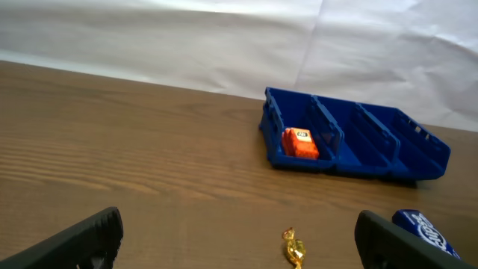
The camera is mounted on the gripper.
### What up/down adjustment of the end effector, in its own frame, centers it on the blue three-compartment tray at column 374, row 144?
Move 13.2 centimetres down.

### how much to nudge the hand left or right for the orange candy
It comes to 8.8 centimetres right.

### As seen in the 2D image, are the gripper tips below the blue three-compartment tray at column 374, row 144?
Yes.

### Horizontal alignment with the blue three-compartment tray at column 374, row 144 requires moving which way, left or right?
The blue three-compartment tray? right.

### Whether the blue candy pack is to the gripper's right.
yes

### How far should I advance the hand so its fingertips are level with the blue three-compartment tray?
Approx. 32.1 centimetres.

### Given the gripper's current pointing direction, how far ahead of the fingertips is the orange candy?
27.5 centimetres more.

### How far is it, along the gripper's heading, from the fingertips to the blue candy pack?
Roughly 18.0 centimetres.

